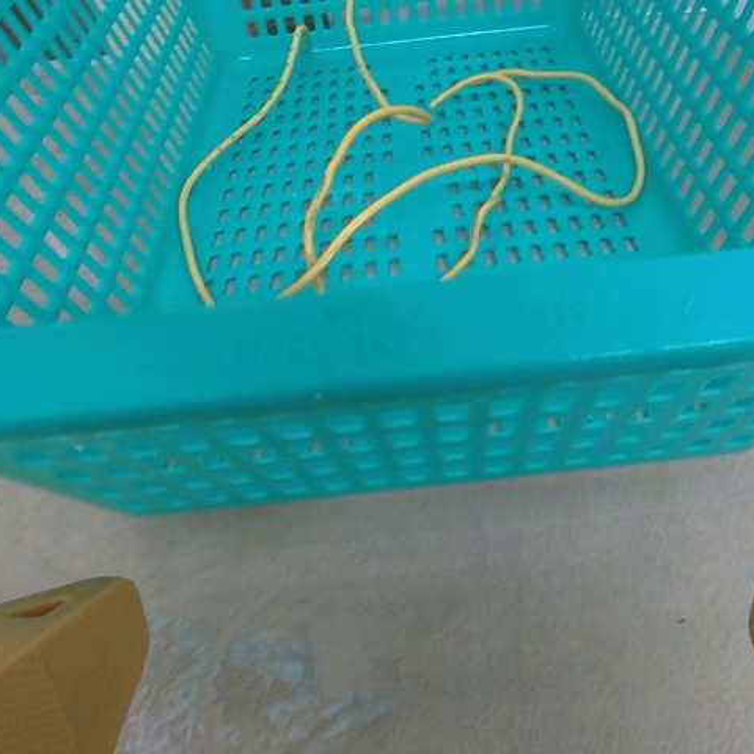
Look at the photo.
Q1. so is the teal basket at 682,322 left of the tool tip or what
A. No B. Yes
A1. A.

